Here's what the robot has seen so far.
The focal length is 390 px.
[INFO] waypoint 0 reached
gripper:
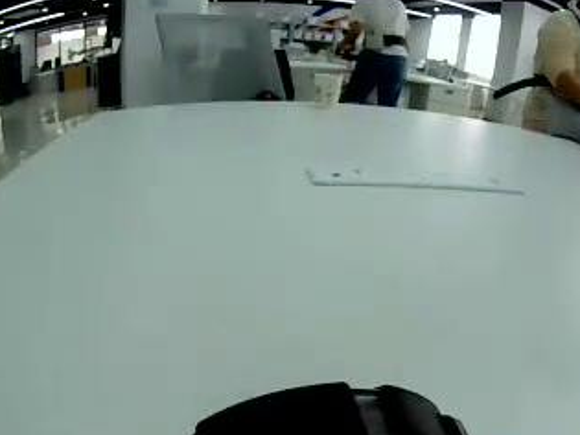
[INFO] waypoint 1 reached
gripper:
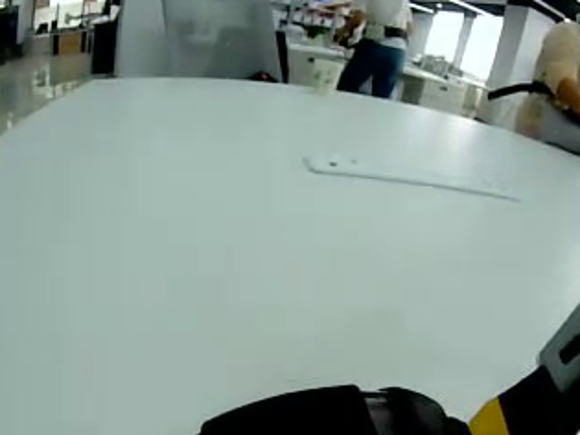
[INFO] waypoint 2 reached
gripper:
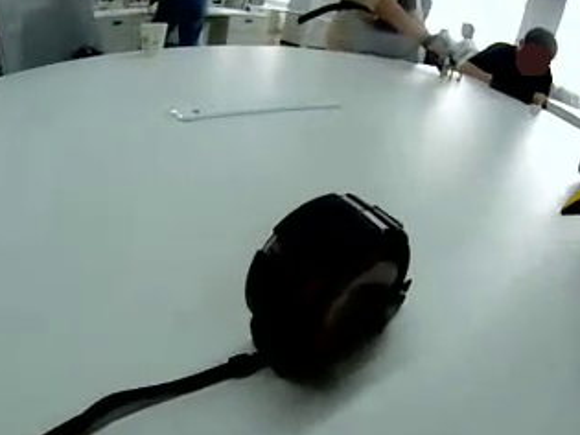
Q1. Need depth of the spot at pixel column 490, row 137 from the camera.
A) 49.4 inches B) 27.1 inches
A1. B) 27.1 inches

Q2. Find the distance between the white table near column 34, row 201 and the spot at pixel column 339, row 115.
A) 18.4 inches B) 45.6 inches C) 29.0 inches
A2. A) 18.4 inches

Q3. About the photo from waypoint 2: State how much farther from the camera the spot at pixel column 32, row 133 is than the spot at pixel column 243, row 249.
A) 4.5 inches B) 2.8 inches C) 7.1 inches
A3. C) 7.1 inches

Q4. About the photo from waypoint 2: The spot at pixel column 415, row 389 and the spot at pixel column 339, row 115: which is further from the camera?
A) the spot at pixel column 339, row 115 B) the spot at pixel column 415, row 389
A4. A) the spot at pixel column 339, row 115

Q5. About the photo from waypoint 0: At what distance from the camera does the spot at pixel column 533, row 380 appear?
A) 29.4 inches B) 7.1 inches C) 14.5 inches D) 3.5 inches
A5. B) 7.1 inches

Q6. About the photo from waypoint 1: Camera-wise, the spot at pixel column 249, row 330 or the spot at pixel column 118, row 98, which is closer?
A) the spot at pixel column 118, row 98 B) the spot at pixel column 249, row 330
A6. B) the spot at pixel column 249, row 330

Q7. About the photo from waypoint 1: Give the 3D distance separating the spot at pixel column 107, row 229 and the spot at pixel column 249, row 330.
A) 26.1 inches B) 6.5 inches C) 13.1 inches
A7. B) 6.5 inches

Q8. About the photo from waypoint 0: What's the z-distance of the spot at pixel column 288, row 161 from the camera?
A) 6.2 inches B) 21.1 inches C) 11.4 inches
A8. B) 21.1 inches

